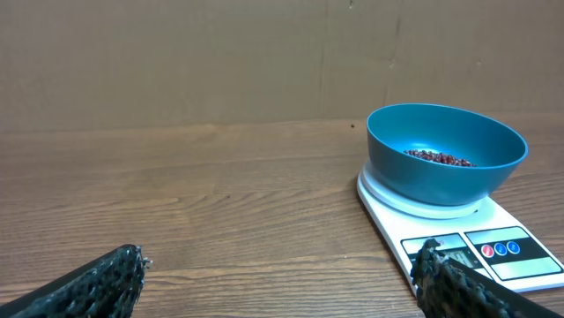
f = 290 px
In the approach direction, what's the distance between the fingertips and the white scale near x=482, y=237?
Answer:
roughly 16.5 cm
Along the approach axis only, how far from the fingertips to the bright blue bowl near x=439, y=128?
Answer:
roughly 31.5 cm
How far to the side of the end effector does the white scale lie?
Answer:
right by 21.3 cm
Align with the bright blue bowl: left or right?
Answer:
right
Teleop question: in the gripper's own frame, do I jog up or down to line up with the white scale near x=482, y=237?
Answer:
down
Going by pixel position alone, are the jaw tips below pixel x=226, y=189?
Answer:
yes
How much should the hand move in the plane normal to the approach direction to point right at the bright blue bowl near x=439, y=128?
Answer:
right by 22.3 cm, down by 6.7 cm
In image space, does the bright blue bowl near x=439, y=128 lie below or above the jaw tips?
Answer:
above
